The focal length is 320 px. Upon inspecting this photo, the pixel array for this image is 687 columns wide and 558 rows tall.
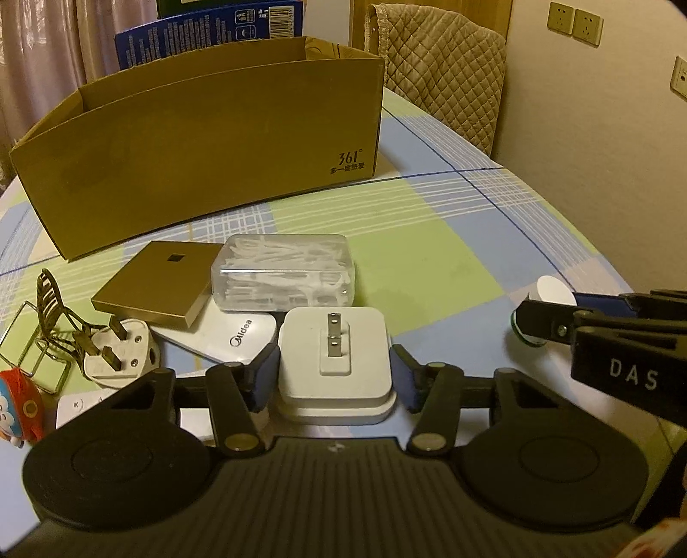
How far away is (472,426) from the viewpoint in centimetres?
15.3

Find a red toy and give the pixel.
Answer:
[17,404]

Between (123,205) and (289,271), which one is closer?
(289,271)

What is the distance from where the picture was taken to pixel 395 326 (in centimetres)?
20.5

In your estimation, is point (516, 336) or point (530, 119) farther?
point (530, 119)

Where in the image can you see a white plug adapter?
[335,365]

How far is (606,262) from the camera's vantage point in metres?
0.252

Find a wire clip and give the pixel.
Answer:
(47,309)

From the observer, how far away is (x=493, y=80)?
680 mm

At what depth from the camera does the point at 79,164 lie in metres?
0.182

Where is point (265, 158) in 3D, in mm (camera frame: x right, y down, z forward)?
(-61, -99, 259)

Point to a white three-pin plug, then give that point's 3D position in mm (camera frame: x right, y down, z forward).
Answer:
(120, 352), at (-129, 48, 157)

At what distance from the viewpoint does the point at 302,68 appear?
0.212 meters

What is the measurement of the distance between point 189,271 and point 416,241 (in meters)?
0.180

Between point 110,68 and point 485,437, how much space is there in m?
1.601

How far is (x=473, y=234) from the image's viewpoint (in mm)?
272

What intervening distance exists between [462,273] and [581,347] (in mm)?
151

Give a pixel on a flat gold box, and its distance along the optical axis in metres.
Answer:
(159, 279), 0.199 metres

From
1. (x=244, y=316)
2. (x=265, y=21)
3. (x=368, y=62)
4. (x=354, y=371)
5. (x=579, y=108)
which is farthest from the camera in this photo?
(x=579, y=108)

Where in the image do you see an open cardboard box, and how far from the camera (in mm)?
[193, 142], 220 mm

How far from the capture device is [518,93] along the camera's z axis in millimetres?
712

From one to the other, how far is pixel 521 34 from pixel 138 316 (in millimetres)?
1058

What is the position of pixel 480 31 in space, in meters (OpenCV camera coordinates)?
(0.369, -0.616, 0.582)
